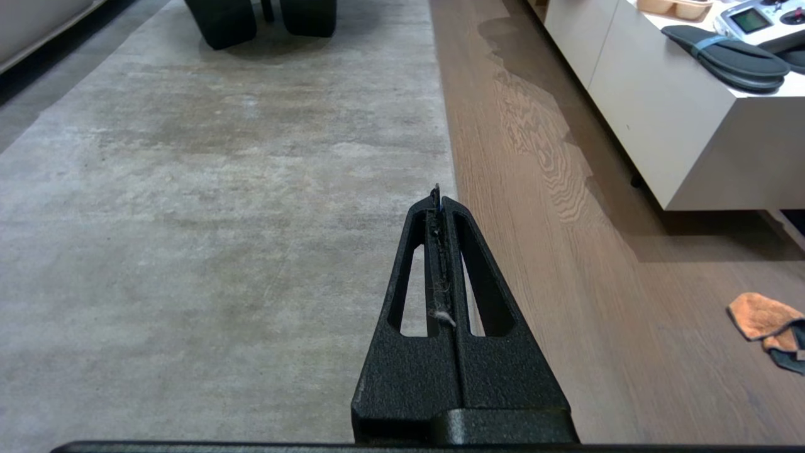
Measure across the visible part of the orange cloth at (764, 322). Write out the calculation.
Physical size ≈ 9.3 cm
Edges: (758, 339), (773, 299)
Apparent size = √((773 − 758)² + (339 − 299)²) = 43 px
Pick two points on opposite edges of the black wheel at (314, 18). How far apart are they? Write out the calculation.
Physical size ≈ 24.1 cm
Edges: (283, 18), (335, 18)
Apparent size = 335 − 283 = 52 px
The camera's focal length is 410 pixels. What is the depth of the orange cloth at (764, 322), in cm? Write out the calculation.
Distance from the camera = focal length × physical size / apparent size = 410 × 9.3 / 43 = 88.7 cm
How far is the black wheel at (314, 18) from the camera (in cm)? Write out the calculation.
Distance from the camera = focal length × physical size / apparent size = 410 × 24.1 / 52 = 190.0 cm
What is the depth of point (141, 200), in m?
1.12
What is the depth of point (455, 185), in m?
1.18
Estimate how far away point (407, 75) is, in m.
1.62
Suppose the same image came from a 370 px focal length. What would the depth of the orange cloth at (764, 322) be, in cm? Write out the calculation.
Distance from the camera = focal length × physical size / apparent size = 370 × 9.3 / 43 = 80.0 cm
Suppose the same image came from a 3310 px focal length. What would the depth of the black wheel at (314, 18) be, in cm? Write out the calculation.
Distance from the camera = focal length × physical size / apparent size = 3310 × 24.1 / 52 = 1534.1 cm
